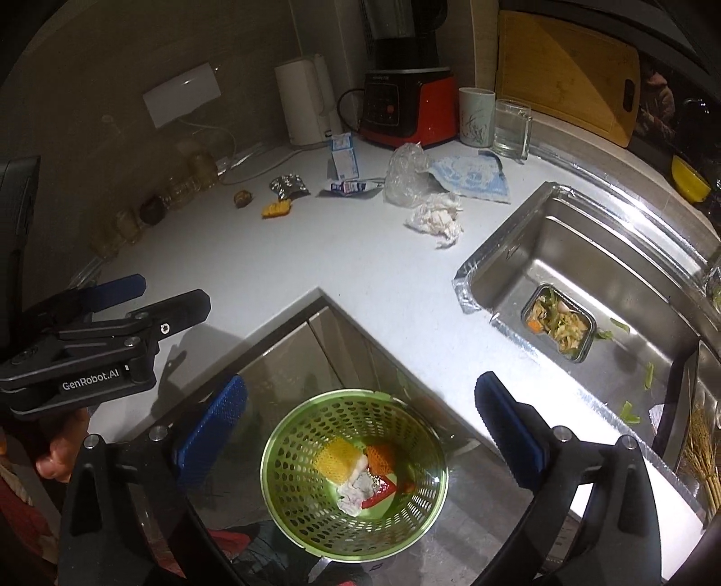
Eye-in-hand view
**Question:** How far is the green perforated bin @ [298, 478] from me, looking through this camera?
**Answer:** 41.6 centimeters

**Question:** How far is the orange peel @ [276, 208] from me, looking through this camera?
**Answer:** 44.9 centimeters

**Question:** How far is the small brown fruit @ [242, 199] from me, looking through this camera?
**Answer:** 48.3 centimeters

**Question:** How far is the crumpled tissue @ [435, 219] from me, looking through this camera?
**Answer:** 34.3 centimeters

**Question:** How far is the foil blister pack @ [289, 186] from me, looking through this camera?
**Answer:** 48.1 centimeters

**Question:** How far is the spot at [164, 397] from me, looking through this camera?
**Answer:** 25.9 centimeters

**Question:** Estimate depth: the spot at [435, 212].
**Answer:** 35.3 centimeters

